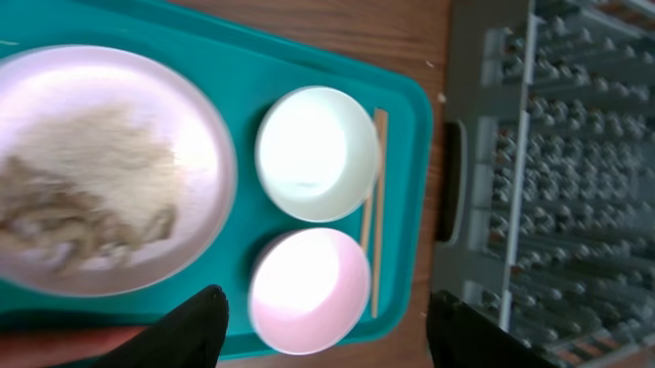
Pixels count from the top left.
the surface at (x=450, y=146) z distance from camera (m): 0.42
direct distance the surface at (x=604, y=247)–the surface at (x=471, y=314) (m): 0.67
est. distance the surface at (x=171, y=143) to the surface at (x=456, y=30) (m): 0.35
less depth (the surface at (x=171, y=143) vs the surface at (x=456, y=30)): surface at (x=171, y=143)
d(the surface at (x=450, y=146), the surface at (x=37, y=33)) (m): 0.41
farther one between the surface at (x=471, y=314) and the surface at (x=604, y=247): surface at (x=604, y=247)
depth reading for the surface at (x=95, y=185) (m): 0.25
